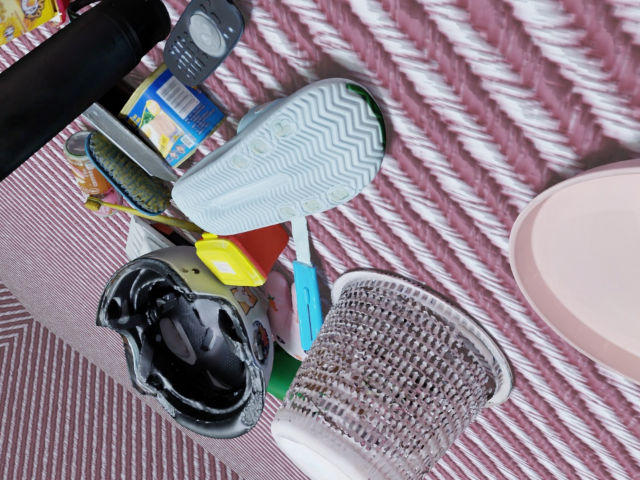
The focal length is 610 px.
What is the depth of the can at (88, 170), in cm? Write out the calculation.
Edge pixels: (72, 134), (111, 216)
Actual span across the line of sight: about 13.6 cm
Apparent span = sqrt((111 - 72)^2 + (216 - 134)^2) = 91 px
Distance = focal length * actual span / apparent span = 610 * 13.6 / 91 = 91.2 cm
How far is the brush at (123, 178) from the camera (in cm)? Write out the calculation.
Edge pixels: (85, 143), (169, 206)
Actual span across the line of sight: about 14.3 cm
Apparent span = sqrt((169 - 85)^2 + (206 - 143)^2) = 105 px
Distance = focal length * actual span / apparent span = 610 * 14.3 / 105 = 83.1 cm
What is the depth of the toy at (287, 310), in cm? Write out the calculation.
Edge pixels: (277, 271), (290, 356)
Actual span across the line of sight: about 11.8 cm
Apparent span = sqrt((290 - 277)^2 + (356 - 271)^2) = 86 px
Distance = focal length * actual span / apparent span = 610 * 11.8 / 86 = 83.7 cm
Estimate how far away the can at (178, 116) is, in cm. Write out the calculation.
Edge pixels: (139, 84), (202, 142)
Actual span across the line of sight: about 8.9 cm
Apparent span = sqrt((202 - 139)^2 + (142 - 84)^2) = 86 px
Distance = focal length * actual span / apparent span = 610 * 8.9 / 86 = 63.1 cm
